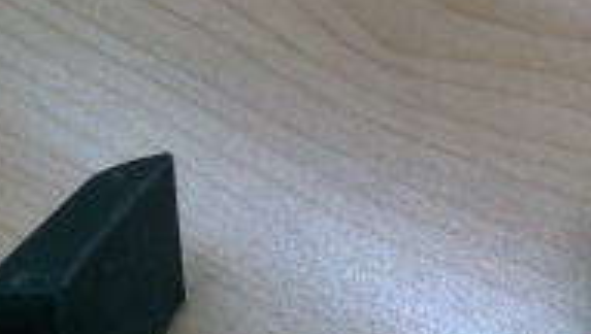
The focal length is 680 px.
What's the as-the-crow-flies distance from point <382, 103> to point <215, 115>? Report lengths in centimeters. 4.0 cm
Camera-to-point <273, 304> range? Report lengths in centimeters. 13.9 cm
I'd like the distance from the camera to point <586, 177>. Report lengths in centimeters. 14.7 cm
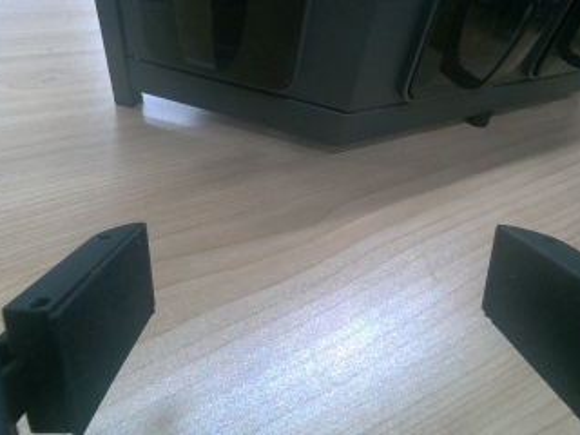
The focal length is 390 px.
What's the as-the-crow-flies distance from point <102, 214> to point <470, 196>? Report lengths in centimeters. 15.6 cm
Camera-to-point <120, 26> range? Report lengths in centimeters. 17.5 cm
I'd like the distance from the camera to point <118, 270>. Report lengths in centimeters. 7.7 cm
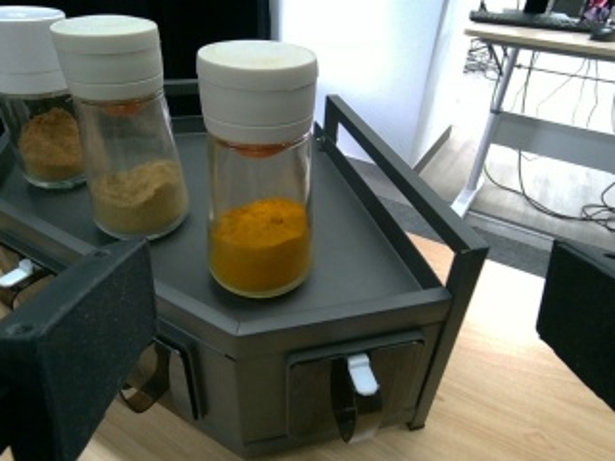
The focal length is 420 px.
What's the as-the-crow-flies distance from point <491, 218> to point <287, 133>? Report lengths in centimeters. 178.7 cm
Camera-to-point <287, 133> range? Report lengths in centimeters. 18.0 cm
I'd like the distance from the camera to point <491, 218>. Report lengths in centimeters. 178.1 cm
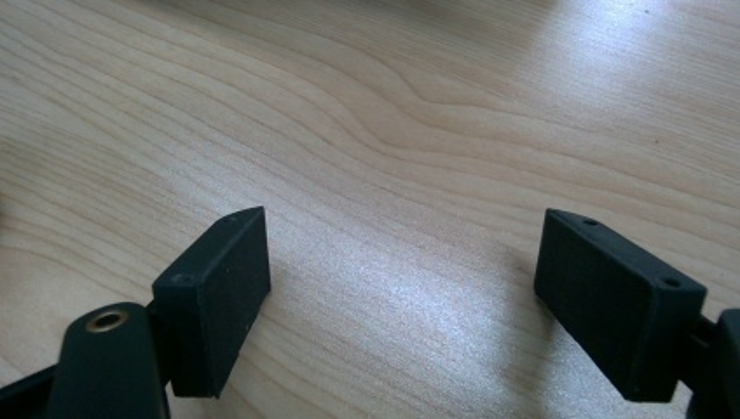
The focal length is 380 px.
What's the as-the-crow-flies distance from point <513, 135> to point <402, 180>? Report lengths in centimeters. 5.8 cm
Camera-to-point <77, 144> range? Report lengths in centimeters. 16.6 cm
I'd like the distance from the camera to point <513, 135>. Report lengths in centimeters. 17.4 cm
